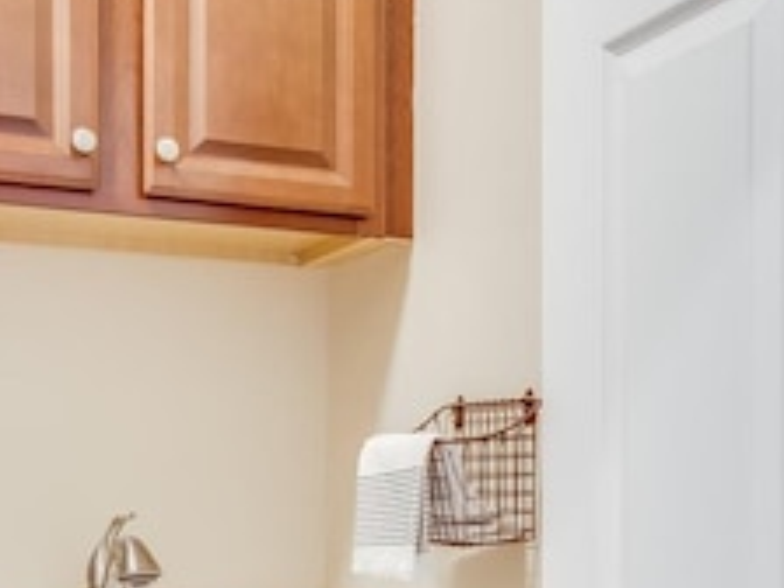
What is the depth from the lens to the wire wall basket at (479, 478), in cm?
150.9
